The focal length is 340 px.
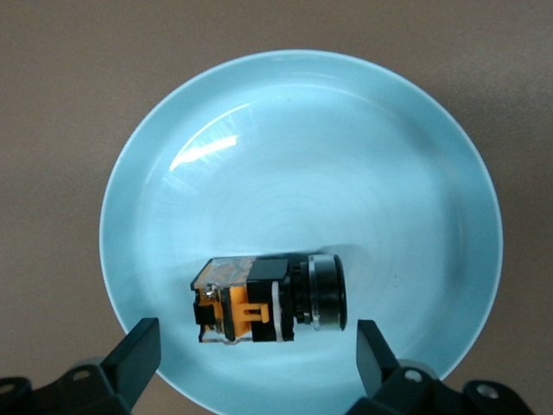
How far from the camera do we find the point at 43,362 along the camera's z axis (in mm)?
201

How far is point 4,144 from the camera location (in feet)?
0.573

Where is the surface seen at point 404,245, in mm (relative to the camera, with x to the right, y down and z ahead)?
(62, 17, 165)

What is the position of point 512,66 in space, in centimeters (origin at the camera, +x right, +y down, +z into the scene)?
(10.5, -6.5, 15.0)

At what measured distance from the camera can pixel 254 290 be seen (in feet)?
0.462

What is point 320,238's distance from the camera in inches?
6.64

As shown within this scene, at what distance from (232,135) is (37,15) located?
0.110 m

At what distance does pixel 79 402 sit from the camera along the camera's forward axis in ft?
0.287

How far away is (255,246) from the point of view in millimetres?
172

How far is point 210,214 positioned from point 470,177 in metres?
0.122

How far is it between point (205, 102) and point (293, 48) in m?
0.048

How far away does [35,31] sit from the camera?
16.2cm

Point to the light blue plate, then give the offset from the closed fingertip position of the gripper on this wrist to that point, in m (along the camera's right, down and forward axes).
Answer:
(303,155), offset (0.022, -0.089, -0.004)

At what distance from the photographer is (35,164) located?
0.176 m

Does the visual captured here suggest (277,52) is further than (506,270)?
No

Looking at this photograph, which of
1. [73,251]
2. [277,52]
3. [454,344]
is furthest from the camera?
[73,251]

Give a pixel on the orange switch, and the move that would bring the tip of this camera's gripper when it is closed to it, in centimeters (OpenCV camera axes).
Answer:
[269, 303], offset (0.6, -2.3, -2.3)

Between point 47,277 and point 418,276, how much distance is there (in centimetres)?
20.3

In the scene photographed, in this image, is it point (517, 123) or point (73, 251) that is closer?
point (517, 123)
